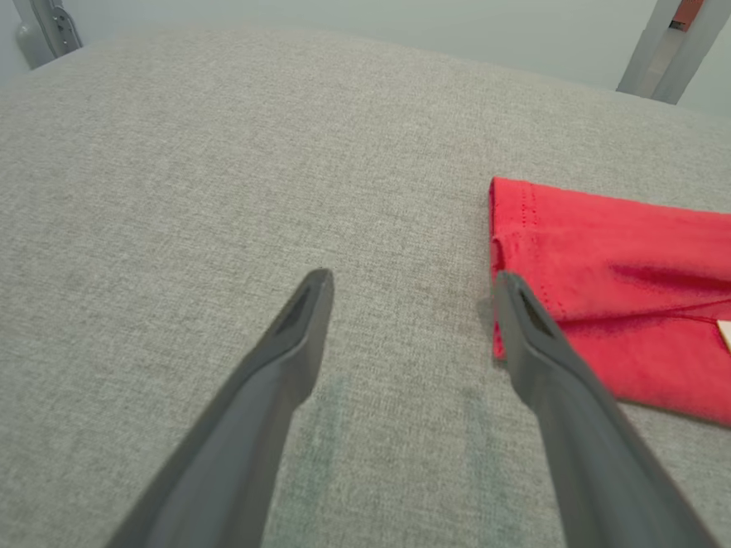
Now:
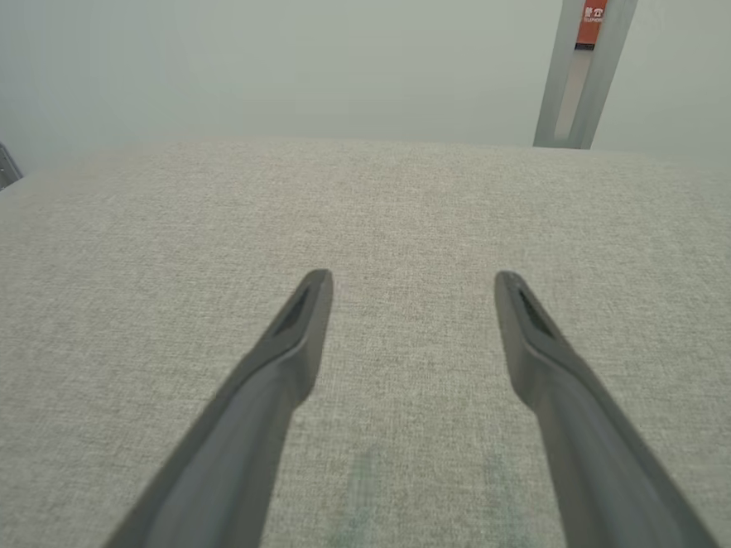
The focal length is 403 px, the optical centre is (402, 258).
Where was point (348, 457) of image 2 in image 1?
[475, 324]
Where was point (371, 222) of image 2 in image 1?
[482, 126]
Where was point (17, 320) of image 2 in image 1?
[131, 154]
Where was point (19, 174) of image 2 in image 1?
[80, 43]
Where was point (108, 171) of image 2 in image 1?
[204, 39]
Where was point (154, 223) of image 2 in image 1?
[260, 91]
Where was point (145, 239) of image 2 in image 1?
[253, 104]
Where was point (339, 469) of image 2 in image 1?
[466, 333]
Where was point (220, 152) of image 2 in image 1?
[317, 41]
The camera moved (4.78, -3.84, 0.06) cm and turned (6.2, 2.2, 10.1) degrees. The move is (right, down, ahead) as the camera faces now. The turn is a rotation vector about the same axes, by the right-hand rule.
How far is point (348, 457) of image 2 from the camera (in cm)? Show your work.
Same point in image 1: (475, 324)
Lens distortion: small
Without the rotation = (475, 324) rotated by (-6.2, -2.2, -10.1) degrees = (475, 356)
Parallax in x = 475 - 348 = 127 px
Pixels from centre = 475 - 402 = 73 px
Depth = (focal length × move right - pixels from centre × move ahead) / parallax = (403 × 4.78 - 73 × 0.06) / 127 = (1926.34 - 4.38) / 127 = 1921.96 / 127 = 15.1 cm
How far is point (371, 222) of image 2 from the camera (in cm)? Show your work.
Same point in image 1: (482, 126)
Lens distortion: small
Without the rotation = (482, 126) rotated by (-6.2, -2.2, -10.1) degrees = (444, 163)
Parallax in x = 444 - 371 = 73 px
Pixels from centre = 444 - 402 = 42 px
Depth = (focal length × move right - pixels from centre × move ahead) / parallax = (403 × 4.78 - 42 × 0.06) / 73 = (1926.34 - 2.52) / 73 = 1923.82 / 73 = 26.4 cm
